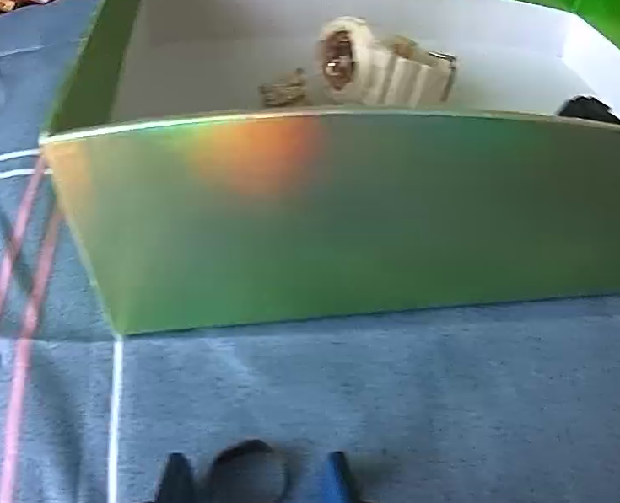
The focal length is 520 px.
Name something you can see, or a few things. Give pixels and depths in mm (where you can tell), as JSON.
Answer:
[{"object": "cream plastic wristwatch", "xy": [374, 57], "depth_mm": 208}, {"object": "small metallic trinket", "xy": [281, 93], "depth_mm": 224}, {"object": "plain dark metal band ring", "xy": [249, 478]}]

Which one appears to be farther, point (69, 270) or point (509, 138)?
point (69, 270)

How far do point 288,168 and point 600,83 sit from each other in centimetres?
27.4

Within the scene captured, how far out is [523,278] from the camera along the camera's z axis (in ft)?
0.508

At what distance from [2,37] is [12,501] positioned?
320 millimetres

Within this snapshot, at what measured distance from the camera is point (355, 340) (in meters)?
0.152

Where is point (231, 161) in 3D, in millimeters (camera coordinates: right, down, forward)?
(-16, -19, 106)

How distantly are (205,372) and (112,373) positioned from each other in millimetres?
27

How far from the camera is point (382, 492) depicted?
0.398 ft

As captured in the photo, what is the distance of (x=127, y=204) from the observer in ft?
0.358

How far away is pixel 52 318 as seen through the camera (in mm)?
150

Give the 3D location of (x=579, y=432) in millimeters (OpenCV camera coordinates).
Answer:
(84, 51, 136)

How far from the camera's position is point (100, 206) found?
0.108 m

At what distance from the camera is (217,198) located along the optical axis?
0.371 ft

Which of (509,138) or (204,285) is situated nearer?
(509,138)

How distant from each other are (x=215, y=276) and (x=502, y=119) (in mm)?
80

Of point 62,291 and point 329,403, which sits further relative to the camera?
point 62,291

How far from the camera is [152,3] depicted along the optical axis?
25.3cm
